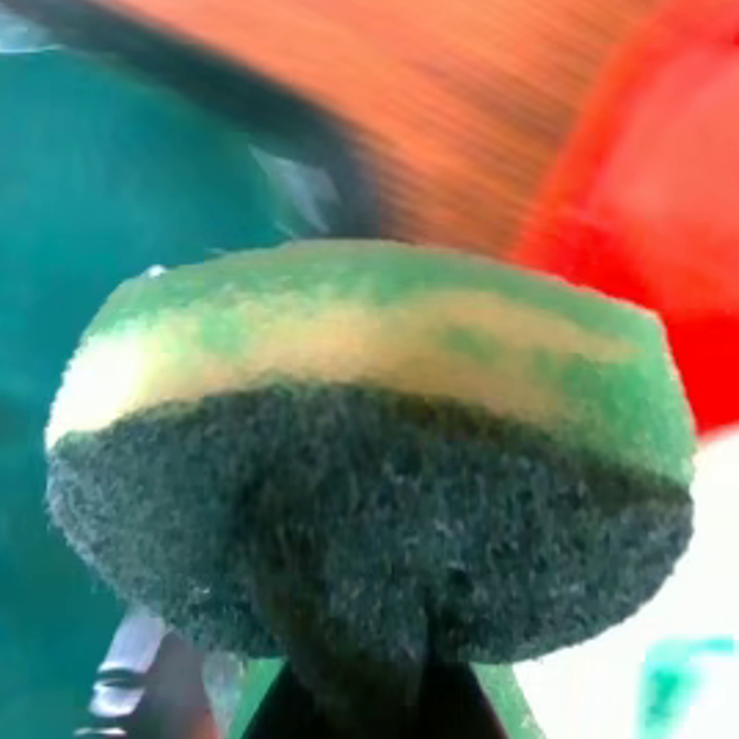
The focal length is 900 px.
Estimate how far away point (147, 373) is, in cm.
7.7
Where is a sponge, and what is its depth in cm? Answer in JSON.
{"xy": [370, 431], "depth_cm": 7.2}
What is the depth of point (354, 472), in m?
0.073
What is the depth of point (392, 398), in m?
0.072
